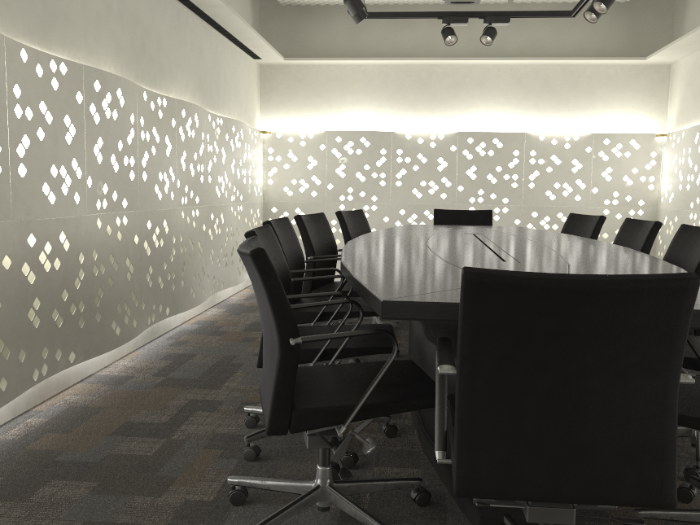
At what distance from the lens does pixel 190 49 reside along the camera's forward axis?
15.6 ft

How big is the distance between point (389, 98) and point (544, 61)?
4.59ft

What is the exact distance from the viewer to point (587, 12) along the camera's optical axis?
423 centimetres

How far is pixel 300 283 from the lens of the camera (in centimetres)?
338

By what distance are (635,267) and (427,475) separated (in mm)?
934

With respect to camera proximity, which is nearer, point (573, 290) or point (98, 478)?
point (573, 290)

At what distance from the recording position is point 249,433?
2.62 metres

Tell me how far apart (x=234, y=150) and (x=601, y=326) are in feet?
15.4

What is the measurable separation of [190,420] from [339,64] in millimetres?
4637

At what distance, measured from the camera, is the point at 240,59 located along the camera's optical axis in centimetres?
606

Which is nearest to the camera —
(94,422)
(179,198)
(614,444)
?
(614,444)

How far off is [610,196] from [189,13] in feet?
12.9

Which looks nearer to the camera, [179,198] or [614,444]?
[614,444]

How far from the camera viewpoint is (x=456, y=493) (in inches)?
53.9

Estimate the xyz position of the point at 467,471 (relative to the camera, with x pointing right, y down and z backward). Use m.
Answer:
(0.22, 0.40, -1.37)

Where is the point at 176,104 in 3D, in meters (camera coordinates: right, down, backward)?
(-1.04, -0.94, -4.33)

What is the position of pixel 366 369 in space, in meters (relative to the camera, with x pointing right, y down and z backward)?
(0.05, 0.30, -2.03)

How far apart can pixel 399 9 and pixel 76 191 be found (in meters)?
4.34

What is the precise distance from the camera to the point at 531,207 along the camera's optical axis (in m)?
6.50

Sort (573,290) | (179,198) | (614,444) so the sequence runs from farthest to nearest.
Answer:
(179,198) → (614,444) → (573,290)

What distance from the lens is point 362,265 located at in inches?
87.8

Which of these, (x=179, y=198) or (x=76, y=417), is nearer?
(x=76, y=417)

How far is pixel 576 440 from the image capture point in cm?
134
